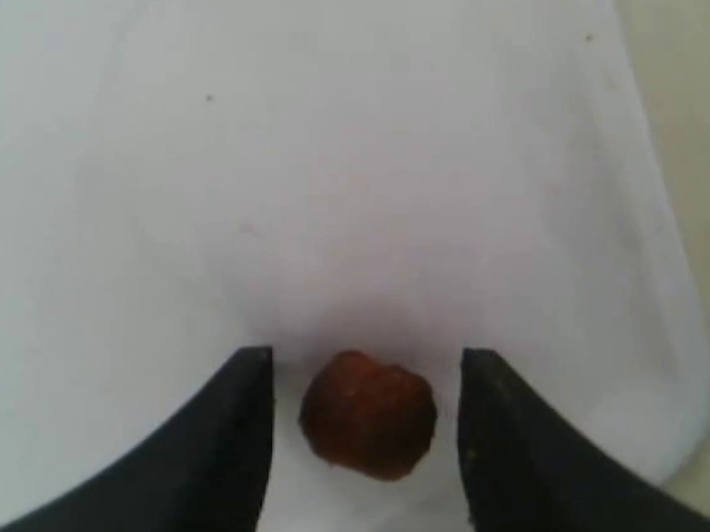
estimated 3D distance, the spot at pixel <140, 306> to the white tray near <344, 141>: 52 mm
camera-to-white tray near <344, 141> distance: 106 mm
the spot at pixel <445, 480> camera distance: 147 mm
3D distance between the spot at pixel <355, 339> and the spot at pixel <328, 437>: 19 mm
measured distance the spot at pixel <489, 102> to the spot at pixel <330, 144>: 28 mm
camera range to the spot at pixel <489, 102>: 103 mm
